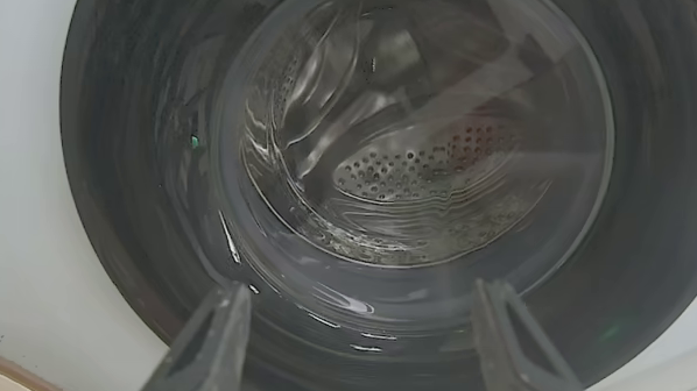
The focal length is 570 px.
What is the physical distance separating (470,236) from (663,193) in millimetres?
173

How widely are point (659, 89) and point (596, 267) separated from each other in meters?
0.15

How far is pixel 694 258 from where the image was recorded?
42.4cm

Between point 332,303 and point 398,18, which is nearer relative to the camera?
point 398,18

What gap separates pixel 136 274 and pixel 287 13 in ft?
0.78

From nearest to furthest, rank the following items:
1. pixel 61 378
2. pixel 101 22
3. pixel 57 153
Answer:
pixel 101 22 < pixel 57 153 < pixel 61 378

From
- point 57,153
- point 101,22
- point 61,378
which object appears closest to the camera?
point 101,22

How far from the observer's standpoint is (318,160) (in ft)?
1.70

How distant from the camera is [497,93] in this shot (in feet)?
1.52

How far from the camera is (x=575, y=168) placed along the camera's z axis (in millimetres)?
456

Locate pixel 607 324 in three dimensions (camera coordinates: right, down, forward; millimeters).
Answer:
(216, 107, 460)

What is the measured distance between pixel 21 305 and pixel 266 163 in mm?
266

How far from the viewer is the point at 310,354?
49.8 centimetres

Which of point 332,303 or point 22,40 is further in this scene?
point 332,303

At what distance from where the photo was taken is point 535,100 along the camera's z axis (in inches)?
17.76

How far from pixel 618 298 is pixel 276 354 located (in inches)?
11.49

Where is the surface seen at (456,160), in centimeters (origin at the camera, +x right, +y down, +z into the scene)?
(9.4, -3.0, 50.9)

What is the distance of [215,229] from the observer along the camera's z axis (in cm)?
47.7

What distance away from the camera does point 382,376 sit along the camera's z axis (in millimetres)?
507

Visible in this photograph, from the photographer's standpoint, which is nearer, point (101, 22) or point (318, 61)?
point (101, 22)

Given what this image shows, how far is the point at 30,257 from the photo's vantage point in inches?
19.90

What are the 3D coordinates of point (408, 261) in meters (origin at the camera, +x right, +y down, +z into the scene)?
(0.058, 0.065, 0.557)

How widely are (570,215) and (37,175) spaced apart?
43.5 cm
